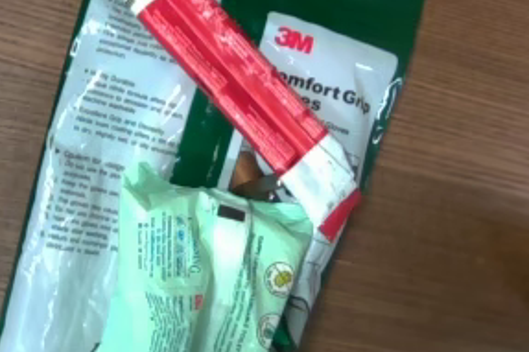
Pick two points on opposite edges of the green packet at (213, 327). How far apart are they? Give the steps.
True size ~ 5.8 cm
Edge pixels: (112, 305), (269, 339)
Size in pixels = sqrt((269 - 112)**2 + (339 - 305)**2) = 161 px
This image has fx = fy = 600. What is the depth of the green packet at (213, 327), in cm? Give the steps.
Distance = focal length * true size / size in pixels = 600 * 5.8 / 161 = 21.6 cm
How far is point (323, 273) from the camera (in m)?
0.263
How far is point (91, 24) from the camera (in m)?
0.240
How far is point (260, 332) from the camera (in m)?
0.216
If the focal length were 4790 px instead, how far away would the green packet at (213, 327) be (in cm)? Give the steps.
Distance = focal length * true size / size in pixels = 4790 * 5.8 / 161 = 172.6 cm
